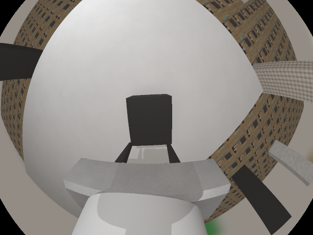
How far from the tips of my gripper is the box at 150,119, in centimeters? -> 6.8 cm
